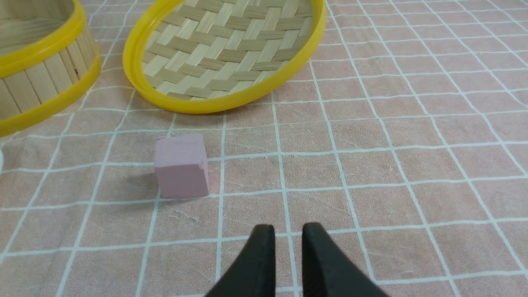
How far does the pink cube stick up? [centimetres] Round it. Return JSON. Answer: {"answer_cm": 3}
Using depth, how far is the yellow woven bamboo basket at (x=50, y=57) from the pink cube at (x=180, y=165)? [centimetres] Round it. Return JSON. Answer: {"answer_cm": 19}
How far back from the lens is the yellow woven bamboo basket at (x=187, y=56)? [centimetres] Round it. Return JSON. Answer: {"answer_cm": 42}
